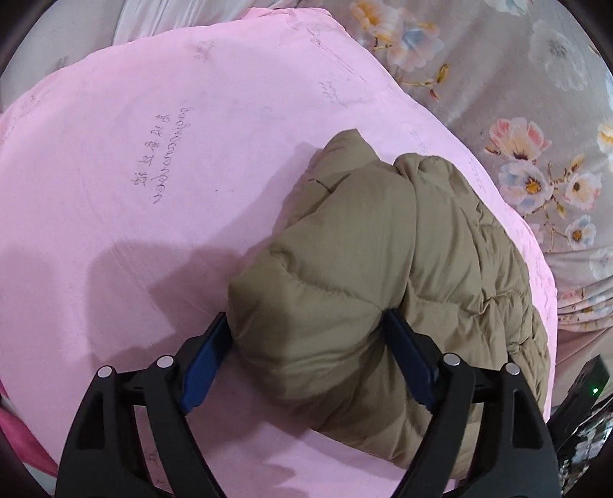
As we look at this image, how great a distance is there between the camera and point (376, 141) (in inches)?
11.57

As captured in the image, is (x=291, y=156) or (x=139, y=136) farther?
(x=291, y=156)

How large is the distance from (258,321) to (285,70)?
0.36 metres

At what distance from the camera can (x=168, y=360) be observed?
2.61 inches

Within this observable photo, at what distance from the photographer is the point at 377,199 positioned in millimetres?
114

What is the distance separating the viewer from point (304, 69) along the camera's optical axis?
0.31m

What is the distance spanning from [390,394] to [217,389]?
88mm

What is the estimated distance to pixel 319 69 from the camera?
0.33 metres

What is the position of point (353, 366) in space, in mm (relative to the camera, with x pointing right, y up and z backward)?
(22, -54, -96)

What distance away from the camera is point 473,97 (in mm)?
440

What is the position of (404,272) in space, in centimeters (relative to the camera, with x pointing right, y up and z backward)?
(5.0, -1.3, -11.4)

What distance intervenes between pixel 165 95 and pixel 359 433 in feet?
0.98

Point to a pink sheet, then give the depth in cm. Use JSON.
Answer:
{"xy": [134, 172], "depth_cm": 12.4}

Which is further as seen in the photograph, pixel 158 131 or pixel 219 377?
pixel 158 131

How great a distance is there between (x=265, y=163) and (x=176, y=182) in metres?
0.07

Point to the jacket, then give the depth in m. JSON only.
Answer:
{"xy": [364, 249], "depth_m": 0.103}

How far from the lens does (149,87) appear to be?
0.16 meters

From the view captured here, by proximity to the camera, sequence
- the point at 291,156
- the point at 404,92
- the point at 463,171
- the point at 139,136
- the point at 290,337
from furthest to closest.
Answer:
the point at 404,92 → the point at 463,171 → the point at 291,156 → the point at 139,136 → the point at 290,337

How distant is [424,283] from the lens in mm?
124
